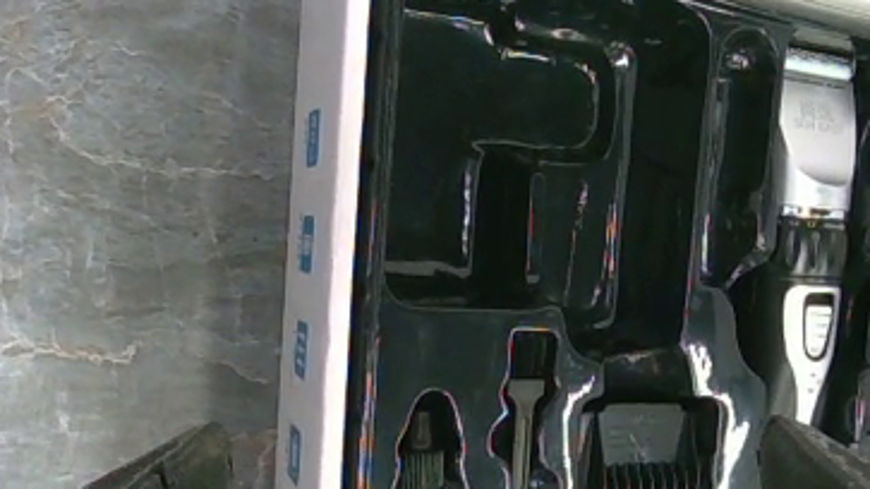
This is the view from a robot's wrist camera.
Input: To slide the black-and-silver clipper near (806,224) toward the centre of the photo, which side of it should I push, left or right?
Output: right
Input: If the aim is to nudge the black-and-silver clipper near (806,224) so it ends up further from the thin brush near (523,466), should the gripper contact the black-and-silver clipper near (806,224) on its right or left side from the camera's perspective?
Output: left
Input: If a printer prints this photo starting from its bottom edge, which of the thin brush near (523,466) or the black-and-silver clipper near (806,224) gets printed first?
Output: the thin brush
